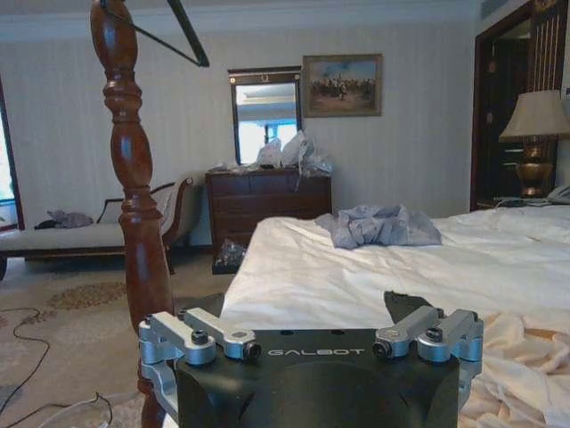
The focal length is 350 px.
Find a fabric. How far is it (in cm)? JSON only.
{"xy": [362, 225], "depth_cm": 128.8}
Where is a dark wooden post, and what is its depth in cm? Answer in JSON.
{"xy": [149, 294], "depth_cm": 76.3}
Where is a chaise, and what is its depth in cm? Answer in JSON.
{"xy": [179, 200], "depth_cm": 303.8}
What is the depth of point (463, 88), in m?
3.639
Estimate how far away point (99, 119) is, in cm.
363.2
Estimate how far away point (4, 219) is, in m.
4.759
